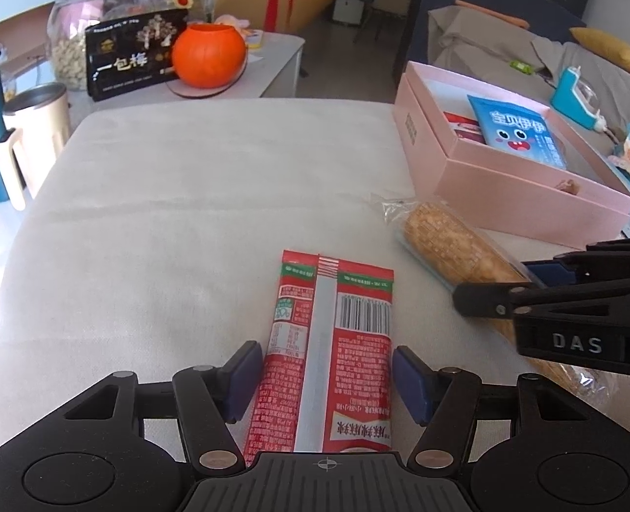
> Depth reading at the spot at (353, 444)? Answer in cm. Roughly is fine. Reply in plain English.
In this image, the depth of the spot at (353, 444) is roughly 13 cm.
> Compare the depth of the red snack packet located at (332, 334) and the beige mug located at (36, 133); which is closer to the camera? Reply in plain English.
Between the red snack packet located at (332, 334) and the beige mug located at (36, 133), the one that comes first in depth is the red snack packet.
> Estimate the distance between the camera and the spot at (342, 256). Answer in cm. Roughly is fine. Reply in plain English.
From where the picture was taken, the spot at (342, 256) is about 22 cm away.
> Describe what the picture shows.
A black gripper is around a red packet on a cloth-covered table, with other packaged items and a pink box nearby.
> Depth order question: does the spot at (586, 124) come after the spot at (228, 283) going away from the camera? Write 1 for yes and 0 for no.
1
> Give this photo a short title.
Gripper at a snack table
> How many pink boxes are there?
There is one pink box.
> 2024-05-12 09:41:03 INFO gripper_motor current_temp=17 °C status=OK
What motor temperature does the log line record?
17 °C
